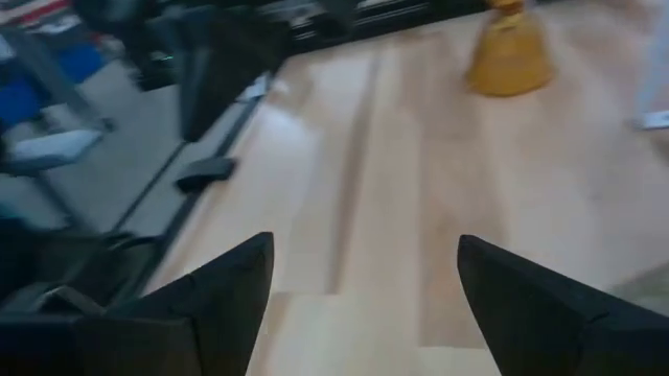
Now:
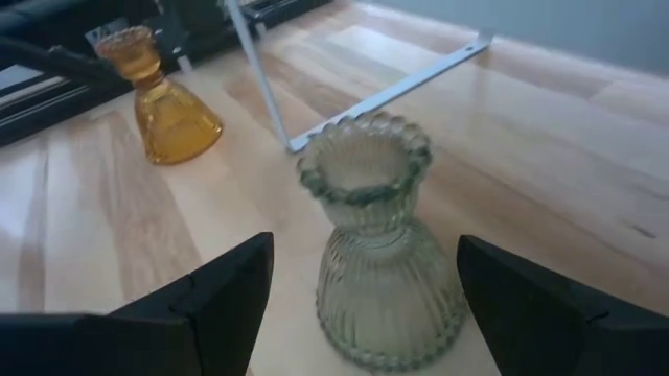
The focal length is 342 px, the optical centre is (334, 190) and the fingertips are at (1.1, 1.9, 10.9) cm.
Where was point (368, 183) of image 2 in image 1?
out of view
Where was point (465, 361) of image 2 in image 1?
out of view
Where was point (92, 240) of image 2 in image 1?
[402, 136]
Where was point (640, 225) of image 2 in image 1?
out of view
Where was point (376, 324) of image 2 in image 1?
out of view
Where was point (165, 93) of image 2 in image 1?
[517, 23]
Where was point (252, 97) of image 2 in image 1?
[600, 53]
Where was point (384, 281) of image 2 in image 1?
out of view
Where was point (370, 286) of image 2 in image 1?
out of view
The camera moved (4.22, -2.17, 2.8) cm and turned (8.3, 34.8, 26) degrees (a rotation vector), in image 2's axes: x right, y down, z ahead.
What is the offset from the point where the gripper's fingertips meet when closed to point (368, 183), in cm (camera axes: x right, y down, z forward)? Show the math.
Match in image 1: out of view, so can't triangulate
Estimated depth: about 12.3 cm
Right of the camera = (x - centre x) * depth / focal length = (368 - 334) * 12.3 / 342 = 1.2 cm
Down from the camera = (y - centre y) * depth / focal length = (183 - 190) * 12.3 / 342 = -0.3 cm
From the fingertips = (right, down, depth) - fingertips = (1.2, -0.3, 12.3) - (1.1, 1.9, 10.9) = (0.1, -2.2, 1.4) cm
Between the fingers? no
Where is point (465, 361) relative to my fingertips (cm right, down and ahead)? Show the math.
Match in image 1: out of view, so can't triangulate
Estimated depth: about 13.6 cm
Right of the camera = (x - centre x) * depth / focal length = (465 - 334) * 13.6 / 342 = 5.2 cm
Down from the camera = (y - centre y) * depth / focal length = (361 - 190) * 13.6 / 342 = 6.8 cm
From the fingertips = (right, down, depth) - fingertips = (5.2, 6.8, 13.6) - (1.1, 1.9, 10.9) = (4.1, 4.9, 2.7) cm
Between the fingers? no
